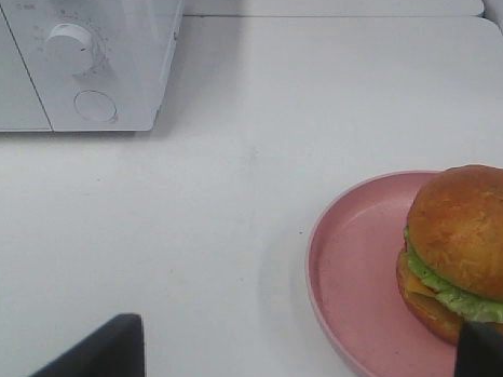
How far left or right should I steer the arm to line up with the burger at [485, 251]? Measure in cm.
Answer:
The horizontal offset in the image from the tool tip to the burger at [485, 251] is 11.5 cm to the right.
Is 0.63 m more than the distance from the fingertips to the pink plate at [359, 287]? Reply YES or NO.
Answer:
YES
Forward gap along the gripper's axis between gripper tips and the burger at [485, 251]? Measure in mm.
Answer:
Looking down the gripper's axis, the fingertips are behind the burger at [485, 251] by 201 mm.
